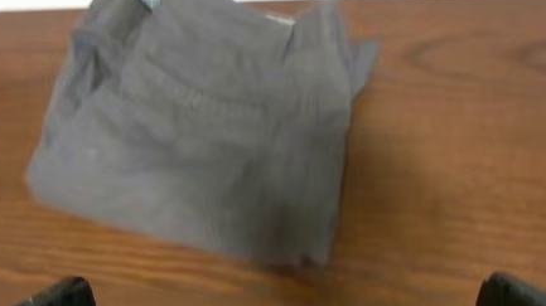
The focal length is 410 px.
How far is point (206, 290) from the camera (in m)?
0.328
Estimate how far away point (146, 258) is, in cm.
34.6
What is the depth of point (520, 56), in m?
0.424
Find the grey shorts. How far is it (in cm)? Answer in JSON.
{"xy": [196, 140], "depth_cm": 35.8}
